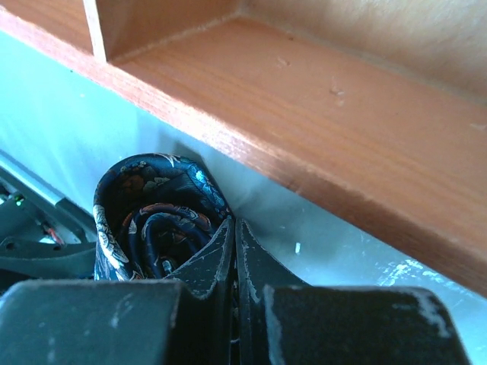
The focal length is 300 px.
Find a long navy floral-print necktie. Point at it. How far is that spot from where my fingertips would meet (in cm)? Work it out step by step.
Where the fingertips would meet: at (235, 225), depth ≈ 14.9 cm
Long navy floral-print necktie: at (160, 209), depth ≈ 13.8 cm
Ahead = object depth - fingertip depth = 13.8 - 14.9 = -1.1 cm
Right of the fingertips ≈ -3.5 cm
Down from the fingertips ≈ -0.9 cm
Distance = sqrt(ahead^2 + right^2 + down^2) = sqrt((-1.1)^2 + (-3.5)^2 + (-0.9)^2) = 3.8 cm
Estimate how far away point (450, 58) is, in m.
0.06
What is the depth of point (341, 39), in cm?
7.3
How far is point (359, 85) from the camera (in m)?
0.06
